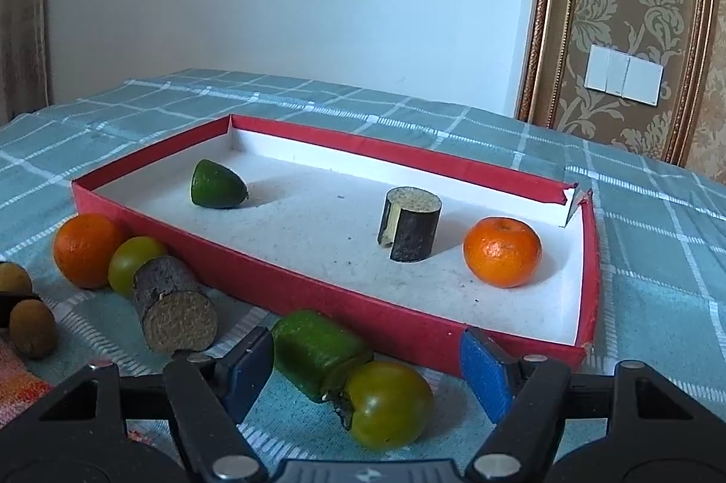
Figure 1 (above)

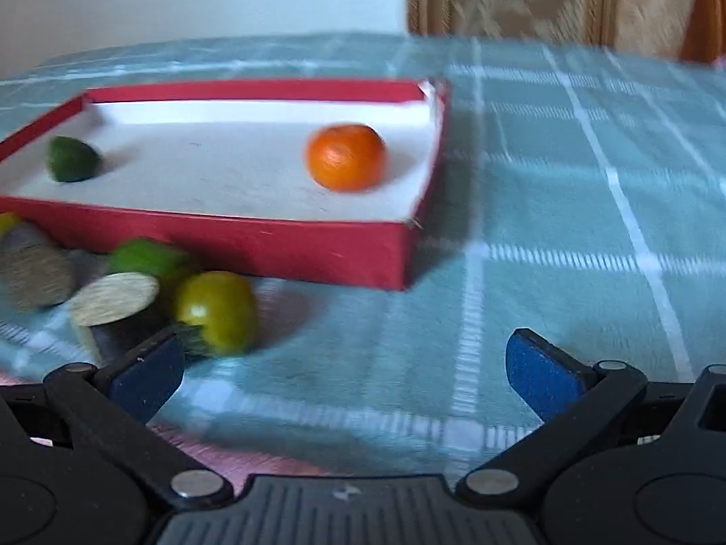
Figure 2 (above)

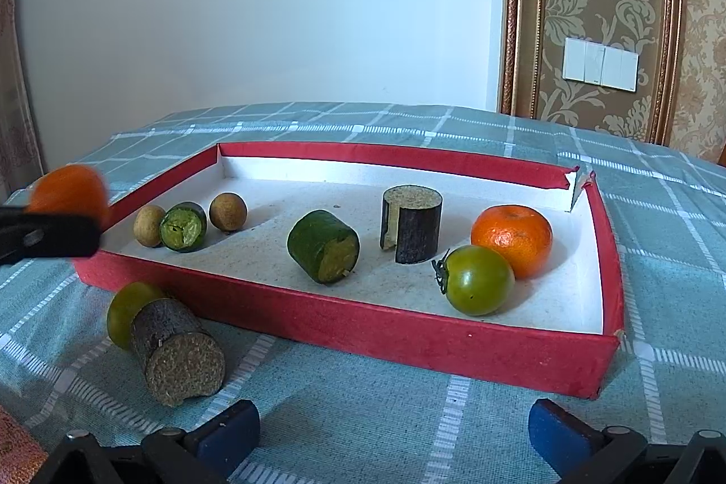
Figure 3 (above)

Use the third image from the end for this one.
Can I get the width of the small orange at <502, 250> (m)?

about 0.045 m

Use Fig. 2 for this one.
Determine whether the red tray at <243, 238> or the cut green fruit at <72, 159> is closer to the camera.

the red tray

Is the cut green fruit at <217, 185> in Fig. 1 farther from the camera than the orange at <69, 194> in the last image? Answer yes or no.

yes

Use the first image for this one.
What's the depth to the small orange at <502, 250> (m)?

about 0.235 m

